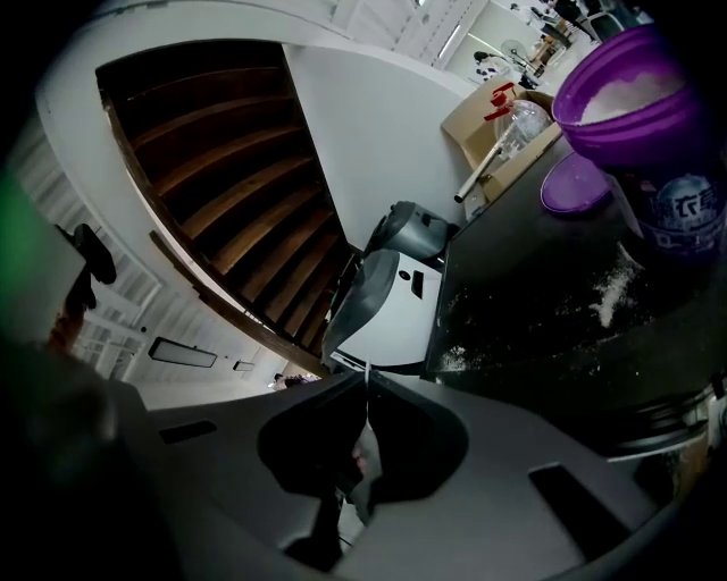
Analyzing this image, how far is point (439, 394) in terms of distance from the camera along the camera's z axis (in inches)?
2.61

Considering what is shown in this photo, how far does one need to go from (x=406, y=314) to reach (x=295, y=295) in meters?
1.16

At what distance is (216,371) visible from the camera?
256.8 cm

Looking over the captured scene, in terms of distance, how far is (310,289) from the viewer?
170.1 centimetres

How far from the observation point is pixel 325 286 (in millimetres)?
1787

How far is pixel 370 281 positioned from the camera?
1.961 ft

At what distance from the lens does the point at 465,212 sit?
4.208 ft

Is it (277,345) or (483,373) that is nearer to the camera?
(483,373)

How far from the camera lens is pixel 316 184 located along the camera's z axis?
4.740ft

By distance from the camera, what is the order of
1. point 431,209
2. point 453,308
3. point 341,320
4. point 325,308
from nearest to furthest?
point 453,308 < point 341,320 < point 431,209 < point 325,308

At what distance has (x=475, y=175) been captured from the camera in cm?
54.8

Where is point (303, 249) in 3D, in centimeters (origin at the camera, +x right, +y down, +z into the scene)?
(-58.4, -36.1, 149.8)

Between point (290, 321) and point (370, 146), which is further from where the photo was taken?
point (290, 321)

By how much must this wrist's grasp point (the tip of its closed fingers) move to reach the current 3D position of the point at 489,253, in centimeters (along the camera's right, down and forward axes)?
(28.8, -13.4, 24.2)

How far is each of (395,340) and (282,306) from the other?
43.28 inches

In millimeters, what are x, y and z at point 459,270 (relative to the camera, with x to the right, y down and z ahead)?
(251, -49, 438)

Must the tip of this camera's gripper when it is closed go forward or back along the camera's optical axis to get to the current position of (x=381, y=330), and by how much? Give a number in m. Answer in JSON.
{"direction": "forward", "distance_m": 0.453}

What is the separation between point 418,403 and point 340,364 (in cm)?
76.2

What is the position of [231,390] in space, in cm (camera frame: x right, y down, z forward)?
(-320.2, 240.6, 305.0)

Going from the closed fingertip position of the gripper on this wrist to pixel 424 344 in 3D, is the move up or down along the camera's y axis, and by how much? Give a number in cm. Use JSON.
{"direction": "down", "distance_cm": 14.0}

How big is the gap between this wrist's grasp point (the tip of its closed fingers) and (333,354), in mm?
656

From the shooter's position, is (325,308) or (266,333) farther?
(325,308)

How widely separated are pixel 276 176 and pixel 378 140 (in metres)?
0.80

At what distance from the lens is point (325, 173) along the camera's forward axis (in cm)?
139.1

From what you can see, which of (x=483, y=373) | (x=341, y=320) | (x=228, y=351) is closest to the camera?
(x=483, y=373)

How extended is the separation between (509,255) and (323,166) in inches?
64.43

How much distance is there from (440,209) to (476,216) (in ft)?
3.36
